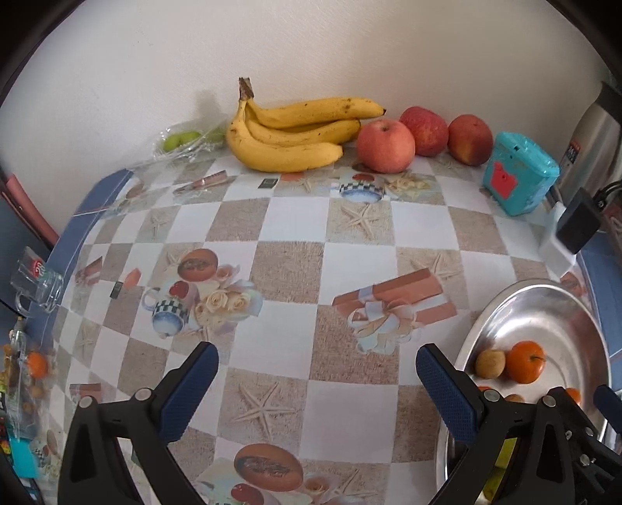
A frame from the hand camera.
which one closer to camera, the point at (242, 107) or the point at (410, 278)?

point at (410, 278)

Figure out whether the point at (215, 262) or the point at (334, 342) is nearer the camera.

point at (334, 342)

Ranking the point at (257, 266) and the point at (414, 429) by distance from the camera, which comes out farther?

point at (257, 266)

